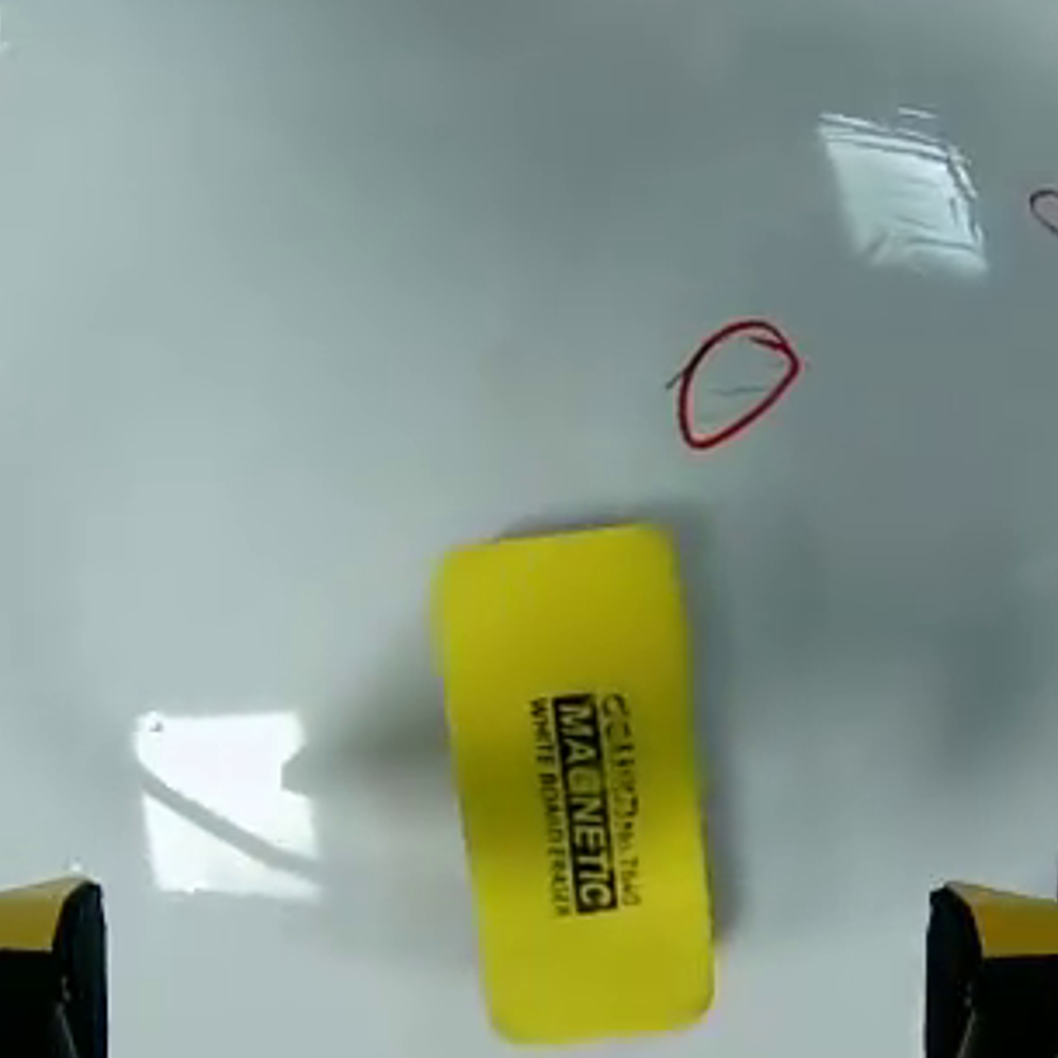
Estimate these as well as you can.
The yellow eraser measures 4.7 centimetres across.
